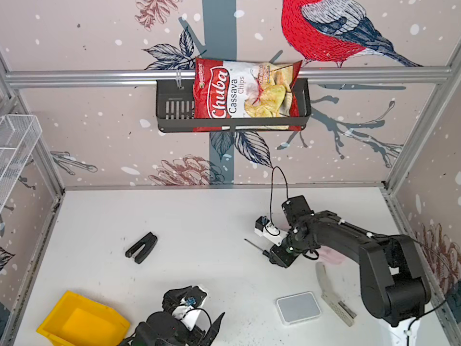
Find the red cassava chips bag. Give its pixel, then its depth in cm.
(223, 88), 89.1 cm
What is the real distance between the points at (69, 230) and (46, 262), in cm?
12.2
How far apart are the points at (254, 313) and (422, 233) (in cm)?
61.8
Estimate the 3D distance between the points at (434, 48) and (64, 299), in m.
1.150
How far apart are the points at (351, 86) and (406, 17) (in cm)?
20.0
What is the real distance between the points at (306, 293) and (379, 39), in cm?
69.0
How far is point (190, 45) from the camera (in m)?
0.918
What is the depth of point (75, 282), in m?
1.005
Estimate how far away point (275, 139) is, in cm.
114.7
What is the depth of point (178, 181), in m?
1.258
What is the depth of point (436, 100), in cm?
99.6
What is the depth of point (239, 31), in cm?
89.4
